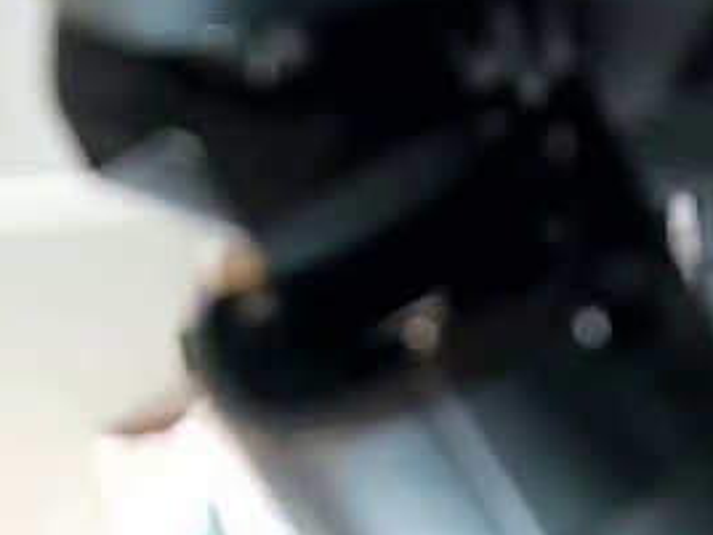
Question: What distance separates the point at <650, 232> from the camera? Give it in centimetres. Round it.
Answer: Around 7 cm

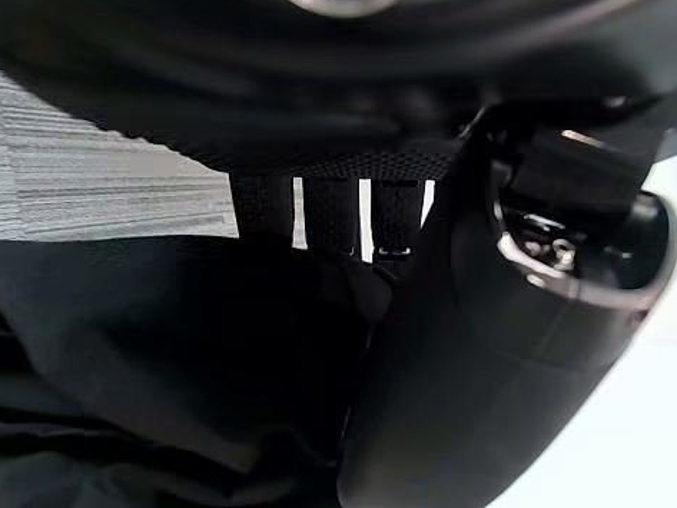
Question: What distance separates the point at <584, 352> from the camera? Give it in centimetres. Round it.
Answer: Around 6 cm

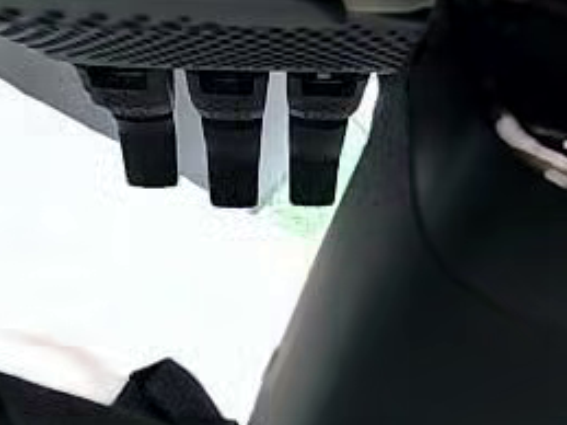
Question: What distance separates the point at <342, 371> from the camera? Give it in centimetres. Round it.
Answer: Around 7 cm

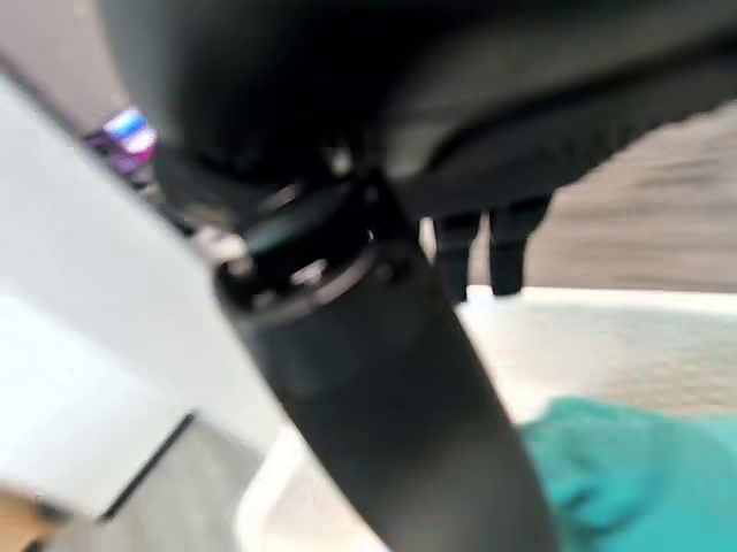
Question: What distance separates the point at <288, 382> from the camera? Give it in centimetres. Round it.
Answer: Around 6 cm

